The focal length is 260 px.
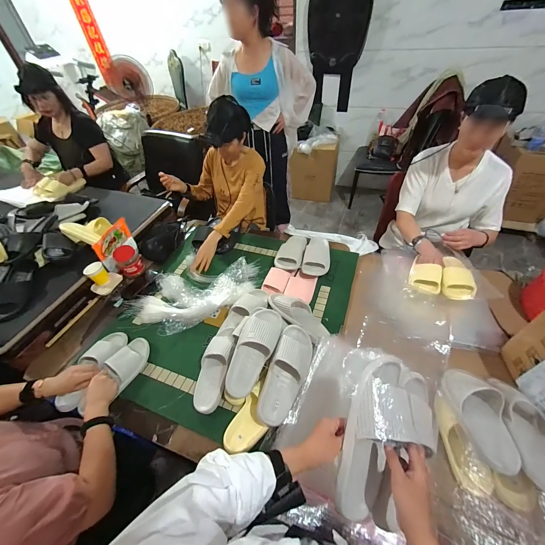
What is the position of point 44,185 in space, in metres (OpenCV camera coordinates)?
(-1.242, -0.476, 1.406)

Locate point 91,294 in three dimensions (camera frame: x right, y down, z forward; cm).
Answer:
(-73.5, 8.9, 104.7)

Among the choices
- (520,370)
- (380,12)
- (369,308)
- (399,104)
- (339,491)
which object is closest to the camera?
(339,491)

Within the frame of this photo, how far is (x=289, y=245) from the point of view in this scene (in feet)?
3.637

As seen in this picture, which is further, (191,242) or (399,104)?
(399,104)

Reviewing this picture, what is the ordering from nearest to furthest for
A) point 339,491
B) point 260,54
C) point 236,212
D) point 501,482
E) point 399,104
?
point 339,491 → point 501,482 → point 236,212 → point 260,54 → point 399,104

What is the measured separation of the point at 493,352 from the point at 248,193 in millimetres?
1083

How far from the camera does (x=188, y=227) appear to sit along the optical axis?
4.473 feet

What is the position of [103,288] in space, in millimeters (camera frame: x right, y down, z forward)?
(-664, 61, 1011)

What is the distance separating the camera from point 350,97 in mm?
1994

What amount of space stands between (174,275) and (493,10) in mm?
2289

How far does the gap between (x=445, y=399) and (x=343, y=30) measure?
87.48 inches

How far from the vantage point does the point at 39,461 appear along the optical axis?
1.981 ft

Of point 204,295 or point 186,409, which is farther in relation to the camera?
point 204,295

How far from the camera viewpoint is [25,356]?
85.7 centimetres

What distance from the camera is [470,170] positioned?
1006 millimetres

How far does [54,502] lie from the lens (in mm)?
508

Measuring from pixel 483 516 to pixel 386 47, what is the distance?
235.5 centimetres

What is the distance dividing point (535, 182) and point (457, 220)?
1.018 metres

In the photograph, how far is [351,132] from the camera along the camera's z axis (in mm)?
2153

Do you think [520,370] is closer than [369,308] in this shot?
Yes

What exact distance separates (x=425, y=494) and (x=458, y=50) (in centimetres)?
229.7

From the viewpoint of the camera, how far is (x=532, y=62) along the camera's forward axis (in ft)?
4.711
